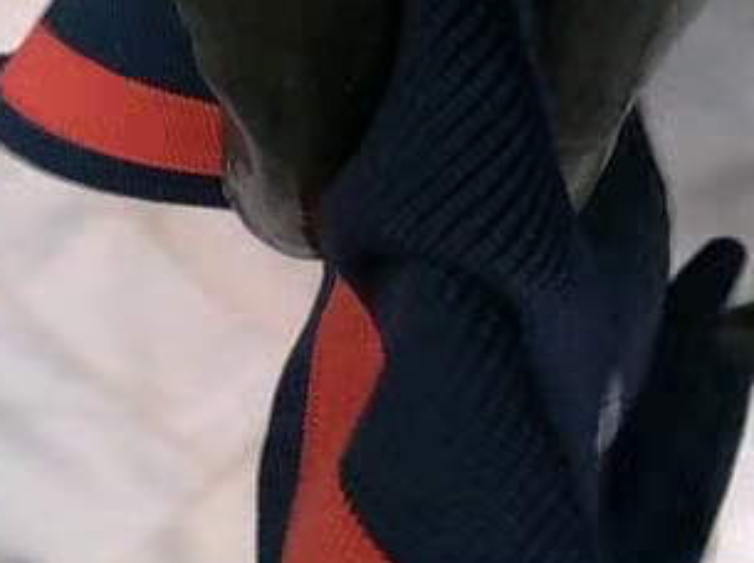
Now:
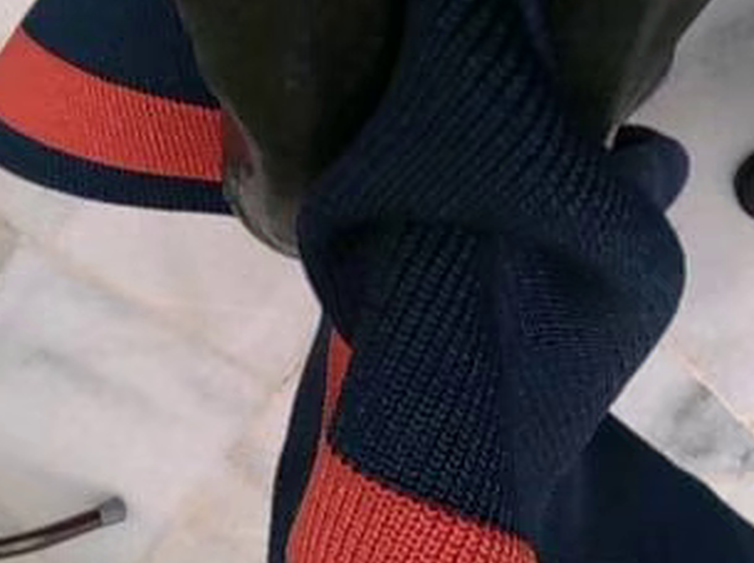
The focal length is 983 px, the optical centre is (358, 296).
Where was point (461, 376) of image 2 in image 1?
moved
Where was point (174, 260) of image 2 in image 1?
[132, 329]
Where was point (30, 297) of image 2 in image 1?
out of view
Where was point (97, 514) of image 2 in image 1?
out of view
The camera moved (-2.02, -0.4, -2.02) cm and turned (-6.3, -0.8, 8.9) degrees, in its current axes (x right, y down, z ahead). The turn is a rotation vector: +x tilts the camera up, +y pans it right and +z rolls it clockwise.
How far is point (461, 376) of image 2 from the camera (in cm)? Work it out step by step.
In image 1: it moved, so can't triangulate
Depth ≈ 6.5 cm
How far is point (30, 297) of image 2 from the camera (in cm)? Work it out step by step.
In image 1: out of view, so can't triangulate
Depth ≈ 94.2 cm
